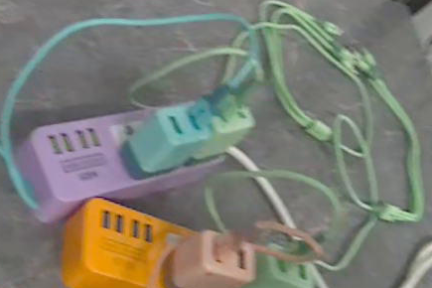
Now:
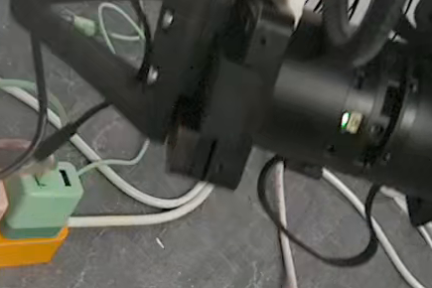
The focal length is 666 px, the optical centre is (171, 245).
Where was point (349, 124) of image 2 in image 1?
moved
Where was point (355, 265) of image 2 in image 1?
out of view
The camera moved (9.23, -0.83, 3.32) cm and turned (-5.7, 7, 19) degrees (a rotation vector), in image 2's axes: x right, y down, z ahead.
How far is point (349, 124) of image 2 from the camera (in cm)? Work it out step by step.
Match in image 1: it moved, so can't triangulate
Depth ≈ 25.7 cm
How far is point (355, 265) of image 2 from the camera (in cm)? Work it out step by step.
Match in image 1: out of view, so can't triangulate
Depth ≈ 66.0 cm
